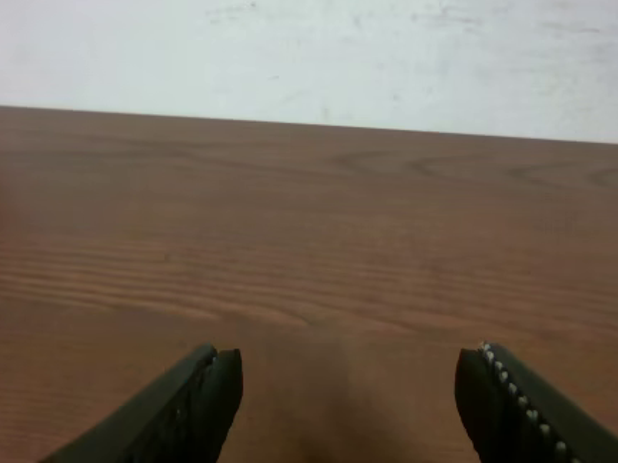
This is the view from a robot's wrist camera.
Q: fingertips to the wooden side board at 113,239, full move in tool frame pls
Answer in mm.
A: Left 205 millimeters, down 129 millimeters and forward 274 millimeters.
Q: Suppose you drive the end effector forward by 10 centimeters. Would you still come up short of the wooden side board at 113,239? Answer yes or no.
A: Yes.
